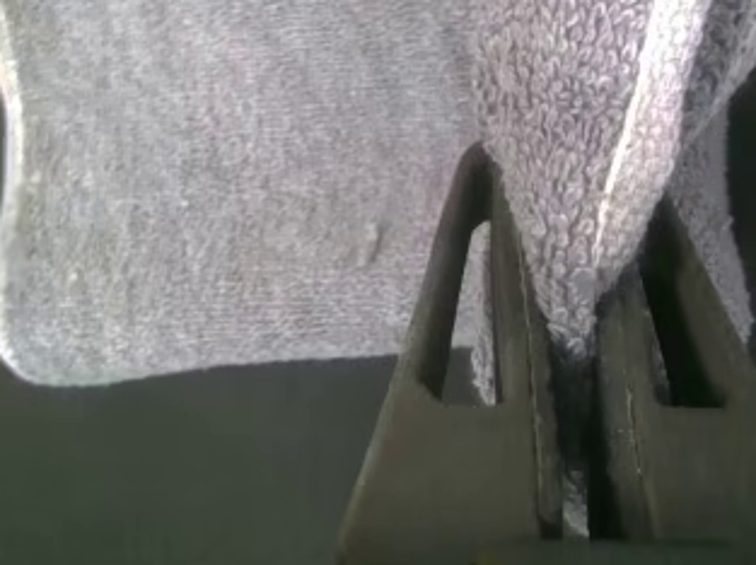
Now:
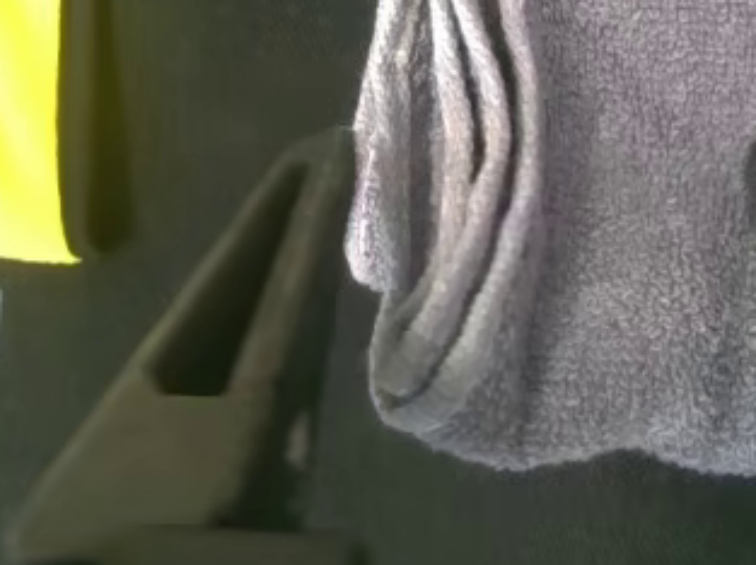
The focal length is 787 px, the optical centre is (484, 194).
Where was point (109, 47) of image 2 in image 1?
out of view
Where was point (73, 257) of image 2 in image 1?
out of view
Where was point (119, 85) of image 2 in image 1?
out of view
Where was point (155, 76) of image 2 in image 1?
out of view
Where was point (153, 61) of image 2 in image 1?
out of view
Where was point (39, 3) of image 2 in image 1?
out of view
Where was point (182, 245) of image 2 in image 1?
out of view
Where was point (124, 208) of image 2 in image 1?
out of view
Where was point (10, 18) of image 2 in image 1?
out of view
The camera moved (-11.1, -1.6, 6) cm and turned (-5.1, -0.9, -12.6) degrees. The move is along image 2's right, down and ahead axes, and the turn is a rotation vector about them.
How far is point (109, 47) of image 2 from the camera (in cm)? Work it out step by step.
Same point in image 1: out of view, so can't triangulate
Depth ≈ 20.5 cm
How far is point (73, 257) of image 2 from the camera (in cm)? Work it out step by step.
Same point in image 1: out of view, so can't triangulate
Depth ≈ 21.2 cm
